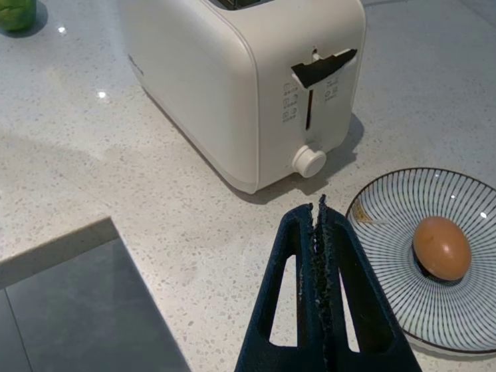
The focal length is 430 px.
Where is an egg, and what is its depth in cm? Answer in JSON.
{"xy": [439, 241], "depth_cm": 36.0}
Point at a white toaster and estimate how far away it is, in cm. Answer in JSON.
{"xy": [247, 64], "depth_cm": 28.7}
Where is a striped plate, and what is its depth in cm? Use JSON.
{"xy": [469, 317], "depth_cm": 36.0}
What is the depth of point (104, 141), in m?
0.45
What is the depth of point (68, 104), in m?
0.47
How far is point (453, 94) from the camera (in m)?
0.53
